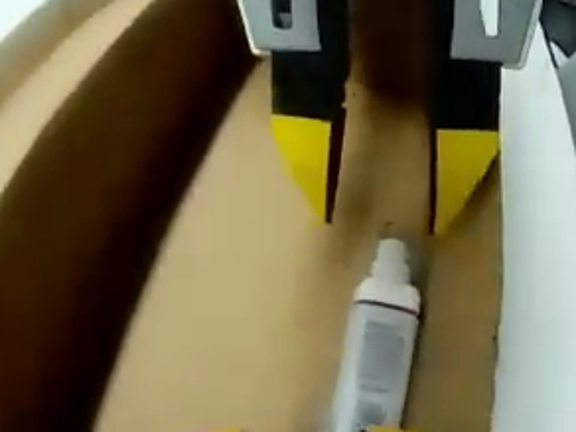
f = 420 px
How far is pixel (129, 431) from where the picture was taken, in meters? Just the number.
0.151
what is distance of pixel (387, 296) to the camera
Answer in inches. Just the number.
6.3
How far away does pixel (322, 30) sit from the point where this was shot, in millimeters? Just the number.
117
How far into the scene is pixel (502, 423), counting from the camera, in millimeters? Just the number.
159
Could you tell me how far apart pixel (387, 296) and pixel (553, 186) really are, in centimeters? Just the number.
16.7
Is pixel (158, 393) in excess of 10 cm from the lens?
yep
